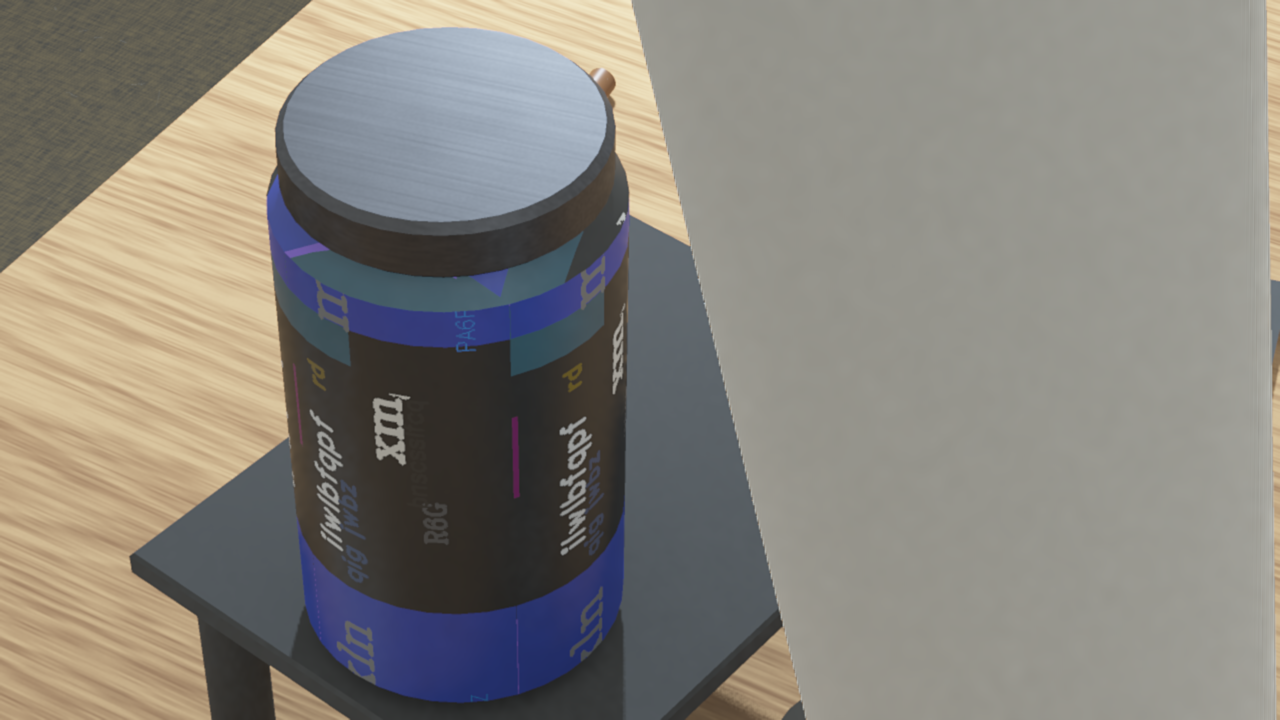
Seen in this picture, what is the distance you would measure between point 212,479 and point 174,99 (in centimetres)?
164.8

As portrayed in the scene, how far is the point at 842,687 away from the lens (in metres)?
0.431

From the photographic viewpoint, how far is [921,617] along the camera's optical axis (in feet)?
1.311

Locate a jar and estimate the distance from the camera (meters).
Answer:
(454, 358), 0.576 meters

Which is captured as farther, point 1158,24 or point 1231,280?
point 1231,280

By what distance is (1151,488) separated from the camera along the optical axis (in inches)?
15.00

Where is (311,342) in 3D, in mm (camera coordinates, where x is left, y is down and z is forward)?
(71, -4, 589)

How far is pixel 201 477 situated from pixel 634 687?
209 millimetres

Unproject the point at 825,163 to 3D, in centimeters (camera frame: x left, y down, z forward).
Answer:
(-2.3, -2.4, 33.1)

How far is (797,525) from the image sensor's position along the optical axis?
0.403 meters

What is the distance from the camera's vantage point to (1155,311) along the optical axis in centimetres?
35.5

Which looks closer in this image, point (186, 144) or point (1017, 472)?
point (1017, 472)

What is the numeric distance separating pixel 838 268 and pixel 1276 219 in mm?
604

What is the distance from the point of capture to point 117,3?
99.54 inches

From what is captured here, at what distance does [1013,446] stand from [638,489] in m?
0.351

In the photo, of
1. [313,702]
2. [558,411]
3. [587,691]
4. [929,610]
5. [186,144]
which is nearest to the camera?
[929,610]

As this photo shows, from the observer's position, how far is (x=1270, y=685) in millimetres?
463

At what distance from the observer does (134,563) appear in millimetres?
694
